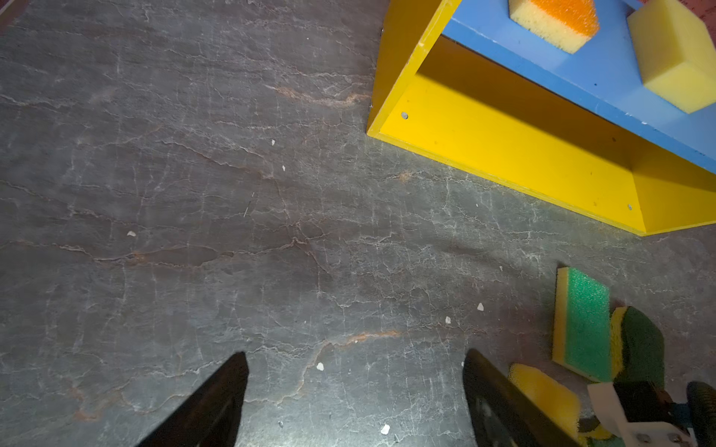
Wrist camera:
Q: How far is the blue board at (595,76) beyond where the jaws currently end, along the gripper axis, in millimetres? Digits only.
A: 191
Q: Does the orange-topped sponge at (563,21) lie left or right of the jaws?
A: right
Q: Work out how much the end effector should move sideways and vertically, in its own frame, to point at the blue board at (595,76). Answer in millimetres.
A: right 217, up 95
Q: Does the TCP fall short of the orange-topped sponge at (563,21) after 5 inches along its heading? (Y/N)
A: Y.
